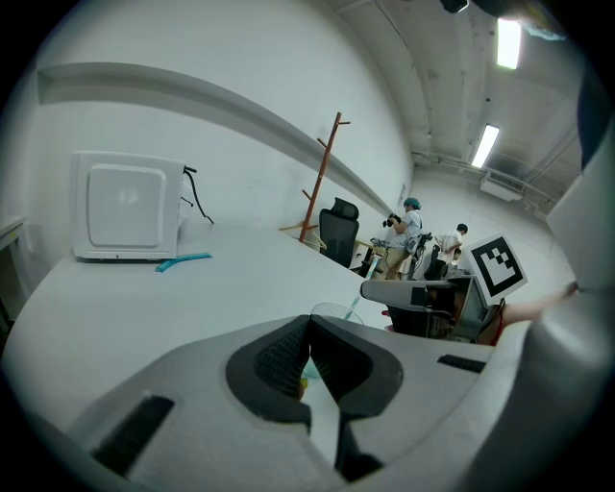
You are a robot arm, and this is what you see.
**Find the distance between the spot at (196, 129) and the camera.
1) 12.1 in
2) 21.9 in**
2

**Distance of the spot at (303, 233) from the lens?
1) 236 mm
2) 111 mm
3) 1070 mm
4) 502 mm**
3

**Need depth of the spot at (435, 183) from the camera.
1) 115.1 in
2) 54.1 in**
1

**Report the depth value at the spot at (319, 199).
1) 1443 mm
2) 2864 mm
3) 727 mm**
1

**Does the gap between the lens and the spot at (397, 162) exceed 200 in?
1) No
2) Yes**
1

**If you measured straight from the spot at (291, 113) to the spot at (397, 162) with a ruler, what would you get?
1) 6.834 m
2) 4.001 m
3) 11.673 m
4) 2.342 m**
4

